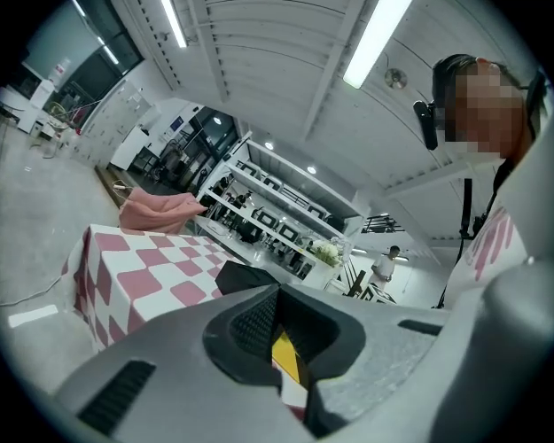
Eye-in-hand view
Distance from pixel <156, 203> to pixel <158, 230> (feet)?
1.5 feet
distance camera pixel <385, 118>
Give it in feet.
3.9 feet
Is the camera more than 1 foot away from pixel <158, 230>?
yes
